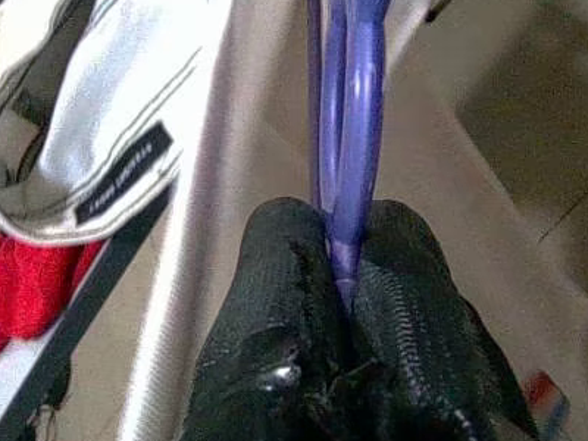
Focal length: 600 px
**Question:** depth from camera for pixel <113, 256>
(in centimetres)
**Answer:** 29.5 cm

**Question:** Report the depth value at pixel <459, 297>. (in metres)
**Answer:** 0.069 m

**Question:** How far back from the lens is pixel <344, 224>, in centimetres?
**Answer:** 7.6 cm

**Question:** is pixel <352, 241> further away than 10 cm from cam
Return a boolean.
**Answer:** false

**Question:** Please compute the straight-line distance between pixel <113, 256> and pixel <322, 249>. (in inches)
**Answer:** 9.4 in

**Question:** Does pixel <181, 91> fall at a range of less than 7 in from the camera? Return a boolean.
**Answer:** false

